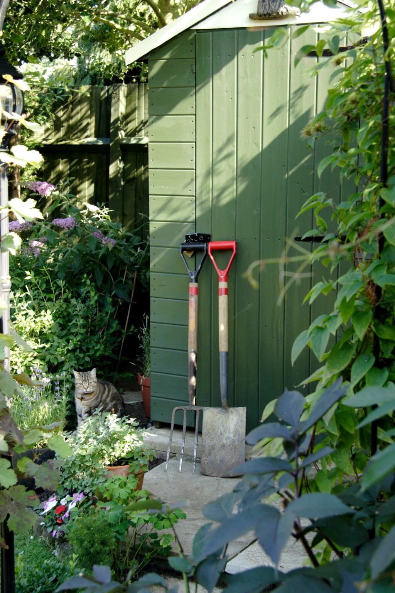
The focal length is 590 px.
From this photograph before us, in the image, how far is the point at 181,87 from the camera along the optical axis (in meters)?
3.46

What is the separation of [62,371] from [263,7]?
2.51 metres

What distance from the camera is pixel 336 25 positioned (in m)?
1.41

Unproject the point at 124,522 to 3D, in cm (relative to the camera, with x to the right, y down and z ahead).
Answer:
(-27, 82, 215)

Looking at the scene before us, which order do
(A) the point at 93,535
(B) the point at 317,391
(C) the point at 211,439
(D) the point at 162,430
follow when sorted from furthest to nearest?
(D) the point at 162,430
(C) the point at 211,439
(A) the point at 93,535
(B) the point at 317,391

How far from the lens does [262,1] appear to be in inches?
123

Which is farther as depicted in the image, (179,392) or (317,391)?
(179,392)

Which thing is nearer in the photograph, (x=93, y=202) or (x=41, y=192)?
(x=41, y=192)

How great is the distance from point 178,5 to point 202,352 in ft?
12.8

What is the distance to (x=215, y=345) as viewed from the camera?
3.54m

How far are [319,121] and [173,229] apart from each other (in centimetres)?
204

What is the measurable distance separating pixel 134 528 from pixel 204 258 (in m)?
1.57

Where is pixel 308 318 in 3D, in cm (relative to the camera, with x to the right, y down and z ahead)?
(62, 12, 329)

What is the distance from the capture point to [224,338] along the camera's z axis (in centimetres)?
333

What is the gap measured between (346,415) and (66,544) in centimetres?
171

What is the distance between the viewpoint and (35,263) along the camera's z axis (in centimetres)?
454

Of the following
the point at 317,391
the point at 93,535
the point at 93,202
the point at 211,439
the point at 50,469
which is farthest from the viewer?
the point at 93,202

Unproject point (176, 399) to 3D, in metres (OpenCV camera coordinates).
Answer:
(-0.13, 0.65, 3.74)

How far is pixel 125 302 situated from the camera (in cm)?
507

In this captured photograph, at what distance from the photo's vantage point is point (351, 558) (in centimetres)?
64

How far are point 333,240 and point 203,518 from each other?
1.62 metres

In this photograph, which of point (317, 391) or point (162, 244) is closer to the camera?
point (317, 391)

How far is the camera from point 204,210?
350 cm
